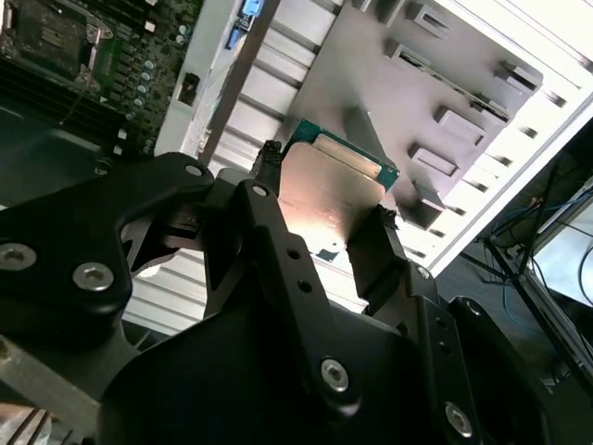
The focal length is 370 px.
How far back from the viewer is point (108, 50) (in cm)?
35.3

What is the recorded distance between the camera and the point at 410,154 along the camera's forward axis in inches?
16.35

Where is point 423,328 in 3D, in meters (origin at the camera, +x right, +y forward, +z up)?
(0.031, 0.087, -0.026)

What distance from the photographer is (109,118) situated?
1.276ft

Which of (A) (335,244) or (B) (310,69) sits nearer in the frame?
(A) (335,244)

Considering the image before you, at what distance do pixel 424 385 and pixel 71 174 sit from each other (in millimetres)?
384

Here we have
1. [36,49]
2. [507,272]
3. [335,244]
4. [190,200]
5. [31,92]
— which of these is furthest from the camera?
[507,272]

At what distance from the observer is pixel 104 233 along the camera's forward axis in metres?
0.072

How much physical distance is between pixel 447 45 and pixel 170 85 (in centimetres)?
27.8

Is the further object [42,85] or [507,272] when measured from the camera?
[507,272]

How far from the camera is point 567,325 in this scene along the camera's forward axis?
118.2 centimetres

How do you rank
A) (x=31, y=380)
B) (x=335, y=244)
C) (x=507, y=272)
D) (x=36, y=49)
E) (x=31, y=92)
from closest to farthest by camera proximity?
(x=31, y=380) < (x=335, y=244) < (x=36, y=49) < (x=31, y=92) < (x=507, y=272)

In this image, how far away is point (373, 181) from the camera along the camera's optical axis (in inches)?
5.73

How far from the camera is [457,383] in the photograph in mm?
75

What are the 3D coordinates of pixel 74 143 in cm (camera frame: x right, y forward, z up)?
(-24.1, 39.8, 8.5)

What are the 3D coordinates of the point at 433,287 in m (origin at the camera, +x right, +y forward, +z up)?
(0.042, 0.112, -0.021)

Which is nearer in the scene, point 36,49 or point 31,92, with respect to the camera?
point 36,49

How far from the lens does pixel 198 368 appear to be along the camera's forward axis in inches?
2.36

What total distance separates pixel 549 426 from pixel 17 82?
19.01 inches

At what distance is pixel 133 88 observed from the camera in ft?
1.220

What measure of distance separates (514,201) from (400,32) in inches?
50.64

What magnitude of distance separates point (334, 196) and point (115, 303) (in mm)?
102

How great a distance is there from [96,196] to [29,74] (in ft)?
1.278
